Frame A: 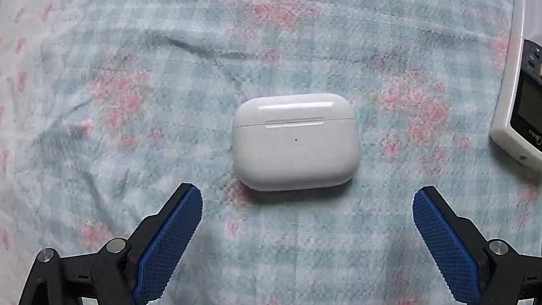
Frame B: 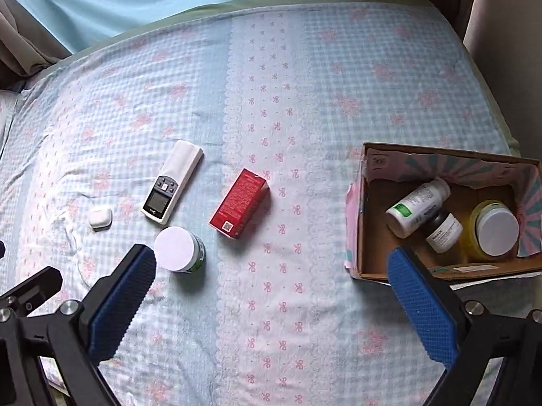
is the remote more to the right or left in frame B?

left

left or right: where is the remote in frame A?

right

